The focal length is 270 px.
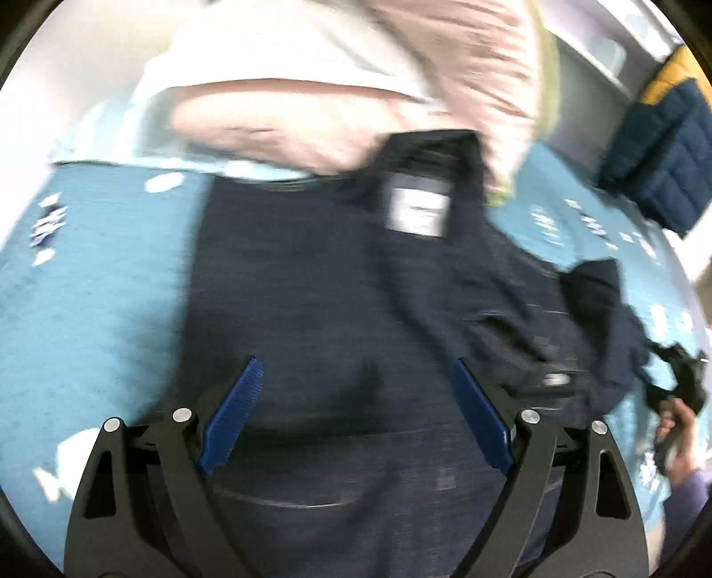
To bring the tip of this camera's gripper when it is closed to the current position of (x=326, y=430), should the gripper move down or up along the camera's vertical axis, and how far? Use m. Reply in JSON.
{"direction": "down", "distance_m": 0.050}

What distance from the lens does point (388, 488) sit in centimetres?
13.3

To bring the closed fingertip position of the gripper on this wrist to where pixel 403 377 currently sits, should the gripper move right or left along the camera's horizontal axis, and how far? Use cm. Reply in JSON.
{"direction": "right", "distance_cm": 3.1}

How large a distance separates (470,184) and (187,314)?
0.277 meters

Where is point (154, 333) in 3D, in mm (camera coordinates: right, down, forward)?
(-156, 35, 164)

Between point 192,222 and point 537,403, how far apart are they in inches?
14.13

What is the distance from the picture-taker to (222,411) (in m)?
0.071

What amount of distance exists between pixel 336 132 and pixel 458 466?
30.6 cm

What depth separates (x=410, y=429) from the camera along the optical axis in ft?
0.512

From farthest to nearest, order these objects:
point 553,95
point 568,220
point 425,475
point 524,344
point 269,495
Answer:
point 568,220, point 553,95, point 524,344, point 425,475, point 269,495

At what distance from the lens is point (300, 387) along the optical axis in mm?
153

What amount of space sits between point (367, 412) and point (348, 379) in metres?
0.024

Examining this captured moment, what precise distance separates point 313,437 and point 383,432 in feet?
0.143

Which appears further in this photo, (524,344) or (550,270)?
(550,270)

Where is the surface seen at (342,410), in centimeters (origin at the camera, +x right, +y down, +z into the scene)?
(-0.9, 7.5, 15.3)

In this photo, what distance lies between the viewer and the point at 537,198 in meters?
0.415

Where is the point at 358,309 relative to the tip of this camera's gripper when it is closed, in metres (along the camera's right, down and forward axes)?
(0.000, -0.019, 0.067)

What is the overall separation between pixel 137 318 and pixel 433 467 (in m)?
0.246

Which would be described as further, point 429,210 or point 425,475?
point 429,210

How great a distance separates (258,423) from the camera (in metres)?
0.138

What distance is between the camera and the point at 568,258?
0.334 metres

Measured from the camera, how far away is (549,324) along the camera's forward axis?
9.05 inches

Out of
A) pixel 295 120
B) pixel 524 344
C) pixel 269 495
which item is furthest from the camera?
pixel 295 120

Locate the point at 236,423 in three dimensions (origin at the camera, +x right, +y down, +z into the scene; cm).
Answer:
(-4.2, 4.7, 7.9)

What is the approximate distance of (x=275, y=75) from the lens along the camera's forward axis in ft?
0.629

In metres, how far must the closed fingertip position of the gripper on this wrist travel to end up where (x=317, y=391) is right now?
0.044

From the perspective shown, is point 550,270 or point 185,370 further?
point 550,270
